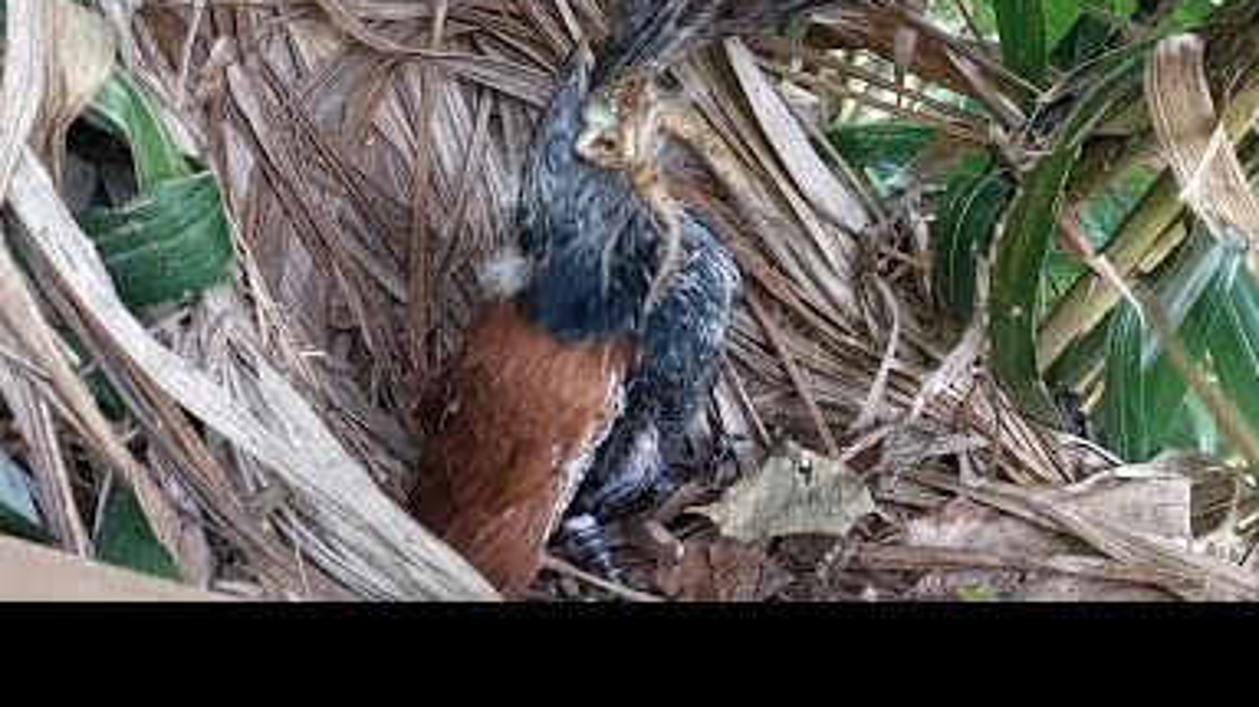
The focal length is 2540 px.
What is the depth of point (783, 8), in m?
0.850
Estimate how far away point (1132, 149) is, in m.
0.771
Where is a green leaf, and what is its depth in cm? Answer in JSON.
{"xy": [1040, 231], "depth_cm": 76.5}
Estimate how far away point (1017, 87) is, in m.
0.824
